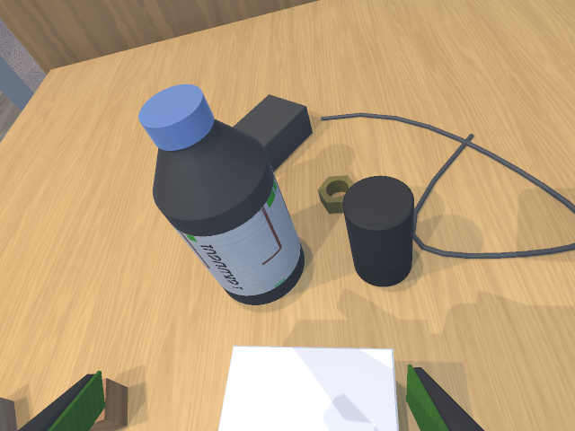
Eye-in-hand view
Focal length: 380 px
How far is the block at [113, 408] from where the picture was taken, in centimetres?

About 21.8 centimetres.

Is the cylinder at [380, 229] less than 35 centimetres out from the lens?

Yes.

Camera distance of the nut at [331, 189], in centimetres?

About 29.0 centimetres.

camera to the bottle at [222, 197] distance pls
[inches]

About 6.9 inches.

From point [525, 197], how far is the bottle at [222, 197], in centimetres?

About 20.6 centimetres.

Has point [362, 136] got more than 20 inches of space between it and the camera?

No.

